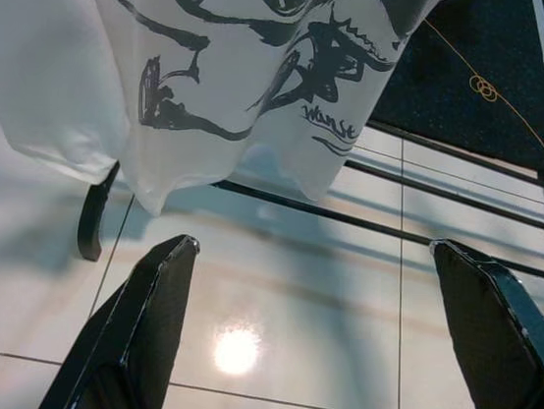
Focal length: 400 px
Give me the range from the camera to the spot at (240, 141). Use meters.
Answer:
about 0.524 meters
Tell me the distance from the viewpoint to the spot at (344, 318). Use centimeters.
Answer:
about 76.0 centimeters
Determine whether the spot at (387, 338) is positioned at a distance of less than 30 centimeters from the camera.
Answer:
no
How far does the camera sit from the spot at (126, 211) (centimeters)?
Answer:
about 73.3 centimeters
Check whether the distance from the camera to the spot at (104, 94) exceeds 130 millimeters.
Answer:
yes
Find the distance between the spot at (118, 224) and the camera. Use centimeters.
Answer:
about 72.1 centimeters
